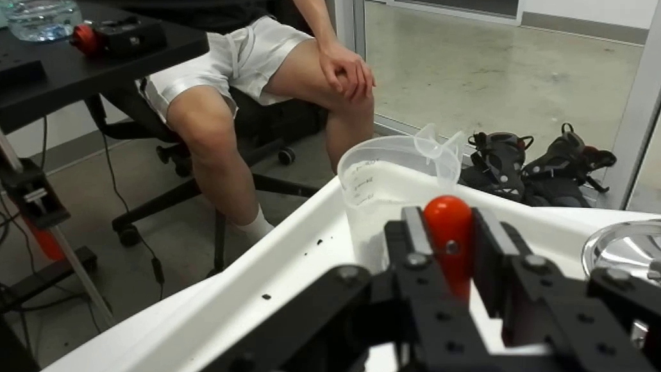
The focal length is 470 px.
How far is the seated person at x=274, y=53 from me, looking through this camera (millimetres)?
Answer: 1129 mm
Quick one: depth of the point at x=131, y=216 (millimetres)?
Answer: 1415 mm
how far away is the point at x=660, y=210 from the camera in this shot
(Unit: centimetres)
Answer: 148.2 cm
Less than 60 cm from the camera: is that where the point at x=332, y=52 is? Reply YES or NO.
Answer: NO
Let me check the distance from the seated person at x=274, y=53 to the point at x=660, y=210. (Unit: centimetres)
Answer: 132.3 cm
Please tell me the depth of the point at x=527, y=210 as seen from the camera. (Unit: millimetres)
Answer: 360 mm
